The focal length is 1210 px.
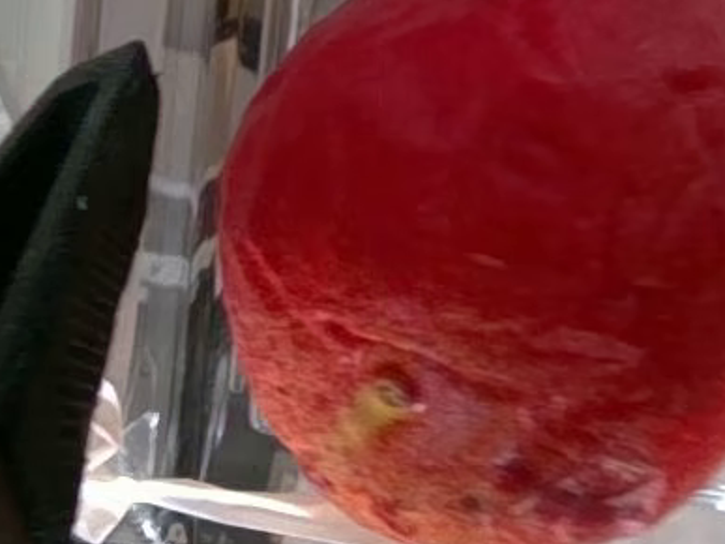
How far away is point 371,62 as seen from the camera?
0.128m

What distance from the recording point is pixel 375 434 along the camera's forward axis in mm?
134

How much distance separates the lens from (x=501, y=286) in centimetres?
12.2

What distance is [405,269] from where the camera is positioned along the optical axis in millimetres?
124

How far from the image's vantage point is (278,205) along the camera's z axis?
0.425ft

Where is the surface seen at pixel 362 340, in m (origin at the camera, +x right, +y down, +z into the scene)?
(0.000, 0.007, 0.129)

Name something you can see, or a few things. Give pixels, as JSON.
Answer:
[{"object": "round red fruit", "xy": [523, 241]}]

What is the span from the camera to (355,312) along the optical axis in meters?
0.127

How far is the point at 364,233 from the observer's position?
125 millimetres

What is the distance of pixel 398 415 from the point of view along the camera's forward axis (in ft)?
0.432
